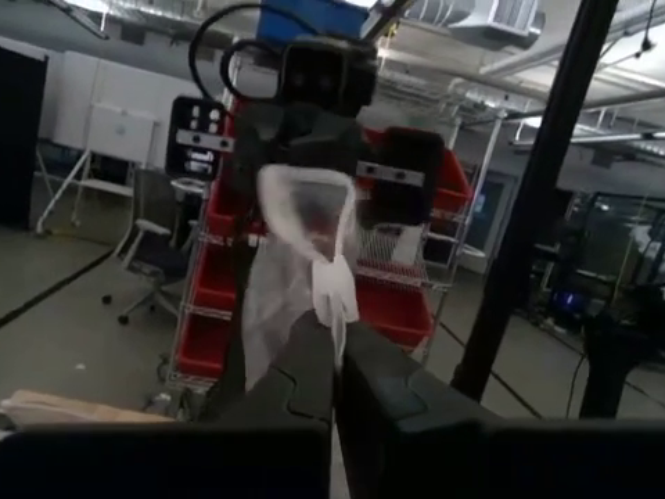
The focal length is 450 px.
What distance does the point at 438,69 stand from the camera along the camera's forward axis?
5344mm

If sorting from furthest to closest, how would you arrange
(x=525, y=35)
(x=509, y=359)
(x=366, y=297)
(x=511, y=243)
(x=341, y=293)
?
(x=509, y=359) > (x=525, y=35) > (x=366, y=297) > (x=511, y=243) > (x=341, y=293)

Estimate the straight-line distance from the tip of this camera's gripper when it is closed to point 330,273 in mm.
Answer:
15

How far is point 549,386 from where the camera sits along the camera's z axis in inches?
163.44

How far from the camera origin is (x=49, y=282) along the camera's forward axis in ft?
11.46

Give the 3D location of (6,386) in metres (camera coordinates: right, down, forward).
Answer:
(-1.637, 0.687, 2.089)

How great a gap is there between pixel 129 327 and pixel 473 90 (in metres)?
4.66

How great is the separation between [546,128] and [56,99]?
5.60 m

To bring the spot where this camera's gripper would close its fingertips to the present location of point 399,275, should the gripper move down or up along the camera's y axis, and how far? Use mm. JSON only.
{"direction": "down", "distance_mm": 112}

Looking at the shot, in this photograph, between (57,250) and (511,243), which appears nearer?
(511,243)

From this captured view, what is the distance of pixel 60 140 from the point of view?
4855 millimetres

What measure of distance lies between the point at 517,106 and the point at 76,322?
5.28m

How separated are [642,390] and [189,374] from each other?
14.802 ft

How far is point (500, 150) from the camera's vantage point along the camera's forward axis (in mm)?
5536

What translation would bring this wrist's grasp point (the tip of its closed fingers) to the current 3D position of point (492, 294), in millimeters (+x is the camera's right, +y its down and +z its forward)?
(239, 48, 587)

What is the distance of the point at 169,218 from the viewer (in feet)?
10.38

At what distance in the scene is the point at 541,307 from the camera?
20.944 feet

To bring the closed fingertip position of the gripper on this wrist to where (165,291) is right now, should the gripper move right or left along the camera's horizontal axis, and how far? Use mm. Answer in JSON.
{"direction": "left", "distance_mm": 1334}

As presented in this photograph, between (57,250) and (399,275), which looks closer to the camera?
(399,275)

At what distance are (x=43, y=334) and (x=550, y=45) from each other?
491.4 centimetres

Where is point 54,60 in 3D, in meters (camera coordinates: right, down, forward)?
(-3.109, -2.121, 4.744)

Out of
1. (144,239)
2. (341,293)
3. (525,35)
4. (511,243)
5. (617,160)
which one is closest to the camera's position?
(341,293)

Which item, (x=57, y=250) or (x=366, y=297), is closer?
(x=366, y=297)

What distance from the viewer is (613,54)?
13.975 feet

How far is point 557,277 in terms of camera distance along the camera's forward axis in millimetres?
6271

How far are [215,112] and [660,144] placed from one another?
6578 millimetres

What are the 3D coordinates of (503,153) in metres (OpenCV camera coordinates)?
(2.021, -1.144, 5.535)
